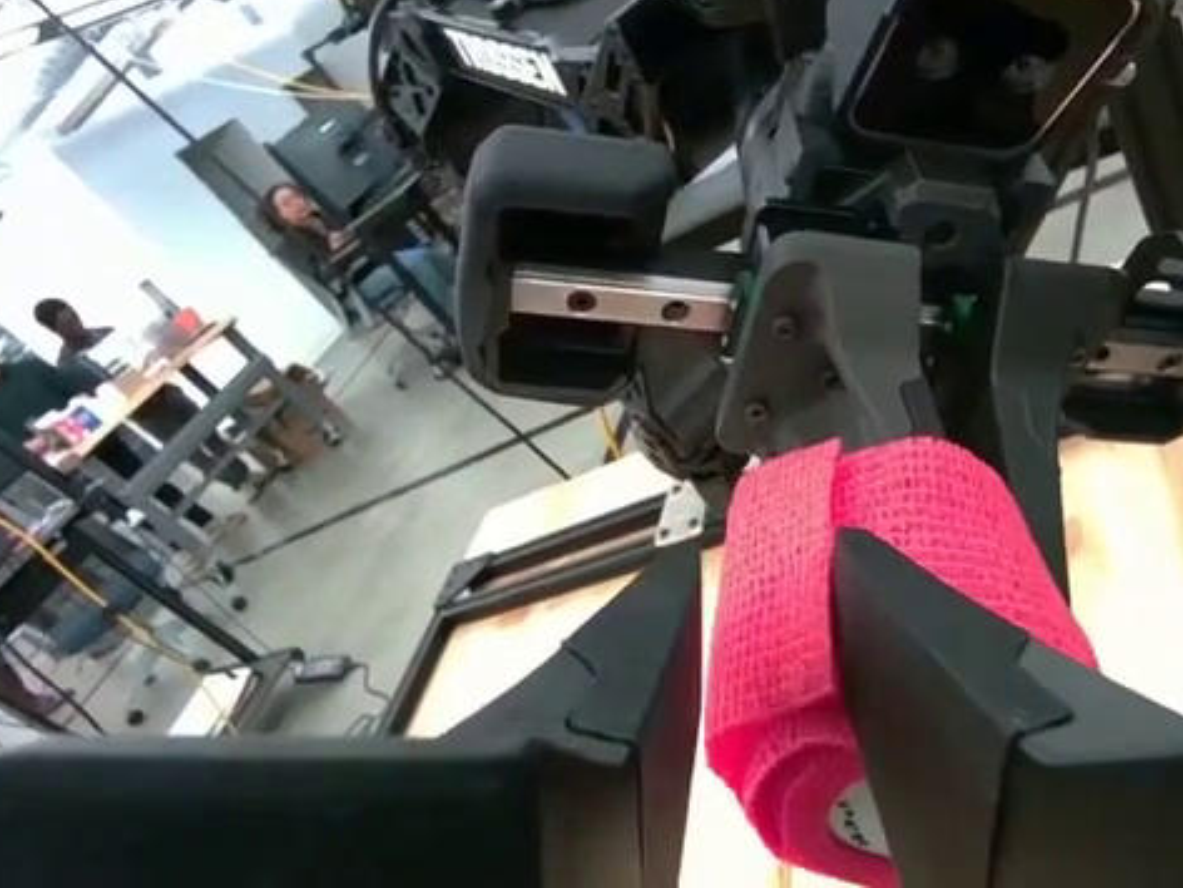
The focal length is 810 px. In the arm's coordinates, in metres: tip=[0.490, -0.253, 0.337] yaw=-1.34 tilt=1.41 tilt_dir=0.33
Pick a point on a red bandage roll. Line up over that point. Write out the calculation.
Red bandage roll: pixel (911, 490)
Going straight down, the gripper lands at: (782, 610)
Offset right in the image ≈ 0.022 m
Offset up in the image ≈ 0.014 m
Image right, in the arm's axes = (cos(yaw), sin(yaw)) = (cos(-1.34), sin(-1.34)) = (0.229, -0.973)
Image up, in the arm's axes = (-sin(yaw), cos(yaw)) = (0.973, 0.229)
Move = offset right × image right + offset up × image up = 0.022 × (0.229, -0.973) + 0.014 × (0.973, 0.229) = (0.019, -0.018) m
New position = tip + move = (0.490, -0.253) + (0.019, -0.018) = (0.509, -0.271) m
Distance to move = √(0.019² + (-0.018)²) = 0.026 m
Lined up before the move (within 0.02 m)? 0.026 ≥ 0.02, so no
